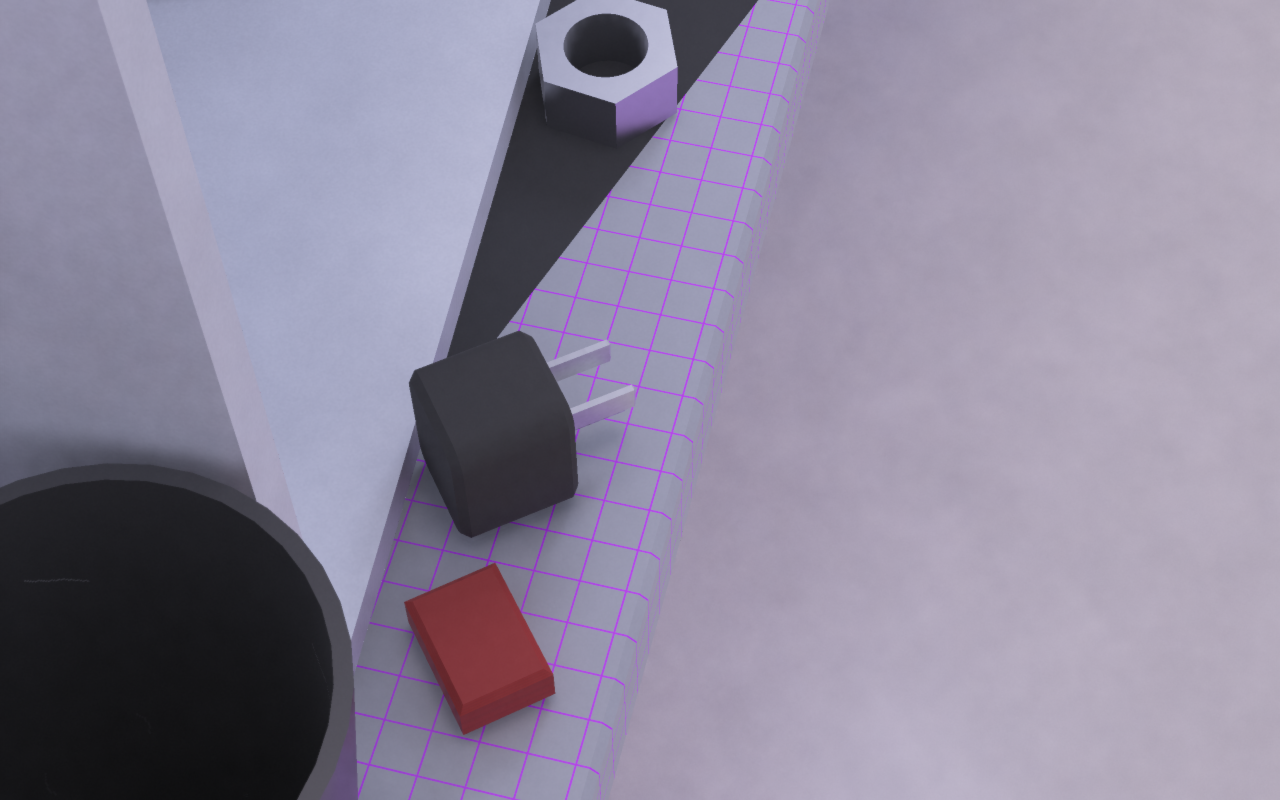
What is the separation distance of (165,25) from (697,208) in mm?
140

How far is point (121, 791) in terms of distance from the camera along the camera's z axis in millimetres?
402

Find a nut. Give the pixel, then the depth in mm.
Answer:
[607,98], 503 mm

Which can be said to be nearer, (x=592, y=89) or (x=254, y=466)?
(x=254, y=466)

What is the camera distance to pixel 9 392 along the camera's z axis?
1.095 feet

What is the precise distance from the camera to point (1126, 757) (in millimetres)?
1349

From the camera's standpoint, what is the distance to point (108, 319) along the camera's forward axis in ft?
1.015

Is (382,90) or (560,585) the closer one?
(560,585)

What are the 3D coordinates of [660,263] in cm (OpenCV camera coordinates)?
(0.5, -3.2, 49.8)

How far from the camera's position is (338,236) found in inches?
19.26

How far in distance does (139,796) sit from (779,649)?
1006mm

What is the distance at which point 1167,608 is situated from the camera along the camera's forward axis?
55.33 inches

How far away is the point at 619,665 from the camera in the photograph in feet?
1.452

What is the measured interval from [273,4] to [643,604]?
18.5 centimetres

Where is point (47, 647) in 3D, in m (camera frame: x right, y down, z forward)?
(-0.101, 0.042, 0.362)

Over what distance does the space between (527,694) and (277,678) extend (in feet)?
0.247

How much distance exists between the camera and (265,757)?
1.305 ft

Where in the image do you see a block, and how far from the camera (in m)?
(480, 648), 0.432 m
